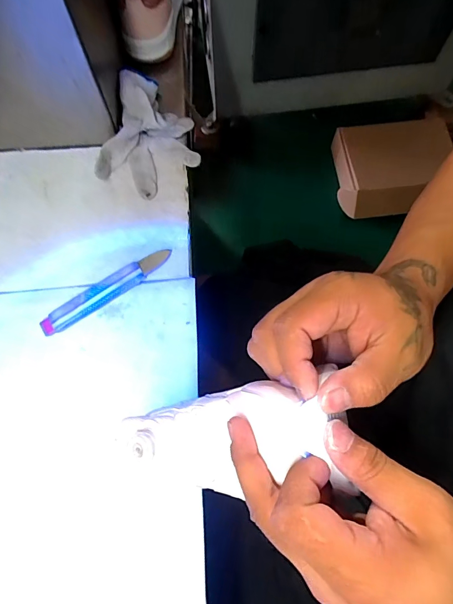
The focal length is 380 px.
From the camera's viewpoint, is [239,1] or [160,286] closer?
[160,286]

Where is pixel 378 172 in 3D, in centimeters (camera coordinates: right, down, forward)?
(48.7, -41.4, 121.5)

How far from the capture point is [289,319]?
22.8 centimetres

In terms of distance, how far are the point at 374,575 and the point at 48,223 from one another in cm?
47.2

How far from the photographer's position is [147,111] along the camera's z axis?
0.491m

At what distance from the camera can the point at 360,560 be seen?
174mm

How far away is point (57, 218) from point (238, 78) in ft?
2.982

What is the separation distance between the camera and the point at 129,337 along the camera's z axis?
0.434m

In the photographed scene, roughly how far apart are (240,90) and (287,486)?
4.043 ft

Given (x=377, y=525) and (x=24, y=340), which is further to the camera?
(x=24, y=340)

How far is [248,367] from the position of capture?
2.221 feet

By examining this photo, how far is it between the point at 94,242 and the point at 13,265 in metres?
0.098

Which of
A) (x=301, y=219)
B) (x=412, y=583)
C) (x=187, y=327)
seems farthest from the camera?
(x=301, y=219)

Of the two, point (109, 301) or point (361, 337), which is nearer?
point (361, 337)

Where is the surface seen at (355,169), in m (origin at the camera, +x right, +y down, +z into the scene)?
(0.408, -0.419, 1.199)

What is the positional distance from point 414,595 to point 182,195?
1.426ft

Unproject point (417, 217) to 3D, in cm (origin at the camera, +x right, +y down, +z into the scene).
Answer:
(16.3, -7.2, 32.3)

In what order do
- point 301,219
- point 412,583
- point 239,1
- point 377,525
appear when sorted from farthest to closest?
point 301,219 → point 239,1 → point 377,525 → point 412,583

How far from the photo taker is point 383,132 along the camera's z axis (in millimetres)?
1251

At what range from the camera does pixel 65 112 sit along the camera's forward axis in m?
0.454

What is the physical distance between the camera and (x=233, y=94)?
118.6 centimetres

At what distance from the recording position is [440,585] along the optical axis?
0.176 meters

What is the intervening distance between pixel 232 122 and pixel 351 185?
446 millimetres
